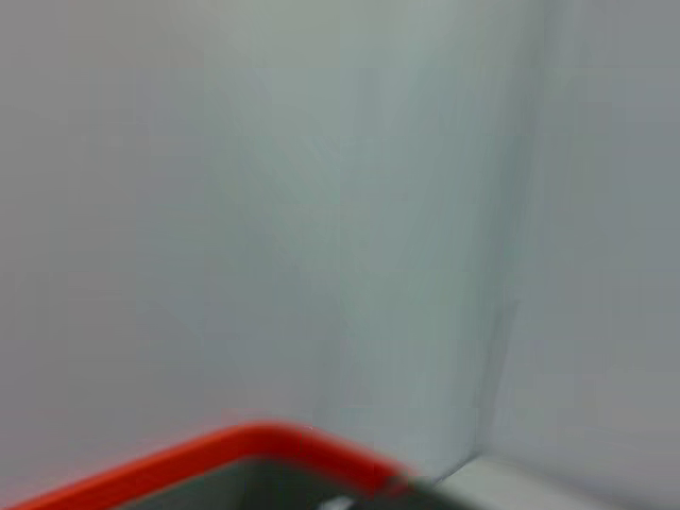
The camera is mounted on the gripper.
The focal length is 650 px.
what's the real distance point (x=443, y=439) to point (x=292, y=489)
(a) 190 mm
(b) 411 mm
b
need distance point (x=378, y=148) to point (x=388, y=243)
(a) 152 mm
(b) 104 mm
b
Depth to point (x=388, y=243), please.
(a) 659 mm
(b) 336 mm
a
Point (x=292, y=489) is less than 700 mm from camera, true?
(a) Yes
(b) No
a
